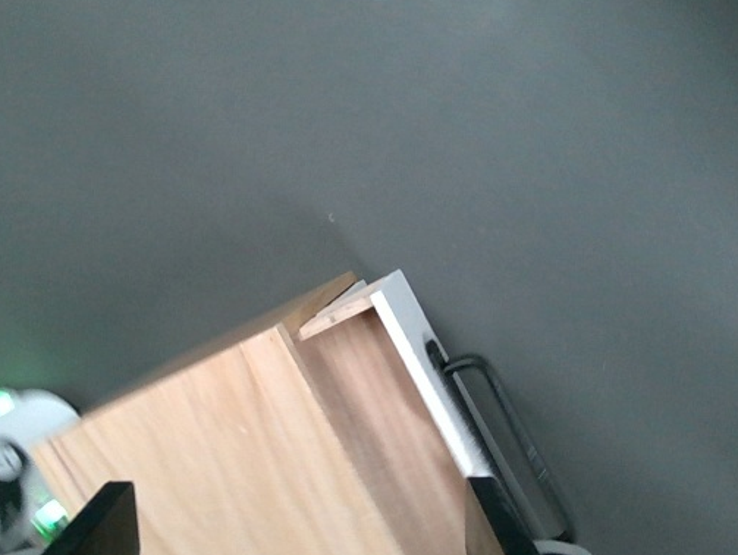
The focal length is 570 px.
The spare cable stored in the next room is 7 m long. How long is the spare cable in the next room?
7 m long
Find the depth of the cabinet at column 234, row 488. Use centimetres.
41.1 centimeters
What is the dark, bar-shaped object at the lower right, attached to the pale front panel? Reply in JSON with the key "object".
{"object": "handle"}
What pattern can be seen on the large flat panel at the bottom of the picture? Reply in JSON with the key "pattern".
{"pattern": "wood grain"}
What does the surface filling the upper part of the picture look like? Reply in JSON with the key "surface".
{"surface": "plain, dark grey and flat"}
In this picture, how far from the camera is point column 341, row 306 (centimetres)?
40.5 centimeters
